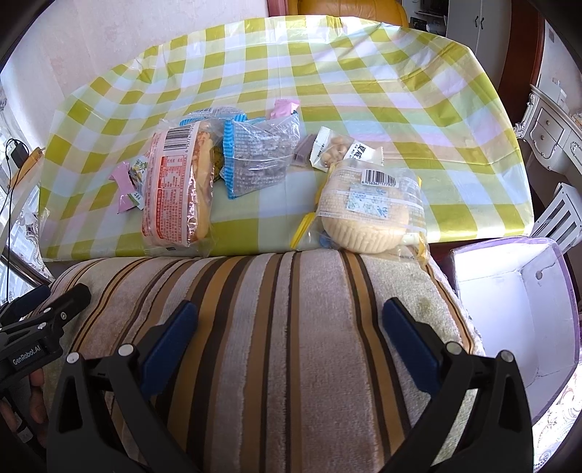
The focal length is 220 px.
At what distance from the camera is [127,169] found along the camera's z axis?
0.770 ft

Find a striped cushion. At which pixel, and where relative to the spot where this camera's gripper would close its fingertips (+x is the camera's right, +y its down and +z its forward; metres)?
(291, 328), offset (0.000, 0.005, -0.029)

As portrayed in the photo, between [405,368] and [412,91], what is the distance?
465mm

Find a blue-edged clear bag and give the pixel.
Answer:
(255, 156)

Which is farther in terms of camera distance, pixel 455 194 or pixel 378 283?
pixel 455 194

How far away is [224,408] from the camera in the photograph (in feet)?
0.227

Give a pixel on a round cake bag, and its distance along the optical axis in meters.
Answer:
[367, 211], 0.148 meters

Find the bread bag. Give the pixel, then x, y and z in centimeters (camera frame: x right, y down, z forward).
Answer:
[175,189], at (-8.7, -3.8, 15.1)

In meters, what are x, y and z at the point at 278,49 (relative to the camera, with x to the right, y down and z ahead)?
(-0.031, -0.499, 0.430)

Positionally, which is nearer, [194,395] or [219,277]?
[194,395]

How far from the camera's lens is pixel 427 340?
0.067 m

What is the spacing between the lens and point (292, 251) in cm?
17.5

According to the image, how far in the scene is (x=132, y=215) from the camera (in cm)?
22.2

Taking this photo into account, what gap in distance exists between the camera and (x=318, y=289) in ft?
0.396

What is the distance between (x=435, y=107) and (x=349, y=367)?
1.414 ft

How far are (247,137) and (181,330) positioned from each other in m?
0.155

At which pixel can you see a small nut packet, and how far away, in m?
(342, 151), 0.221 m

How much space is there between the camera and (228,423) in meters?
0.064

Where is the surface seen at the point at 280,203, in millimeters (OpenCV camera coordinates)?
(-9, -34, 210)

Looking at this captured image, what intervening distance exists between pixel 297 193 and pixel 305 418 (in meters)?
0.188

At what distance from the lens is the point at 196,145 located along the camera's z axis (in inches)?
5.93

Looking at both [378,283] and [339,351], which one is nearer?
[339,351]
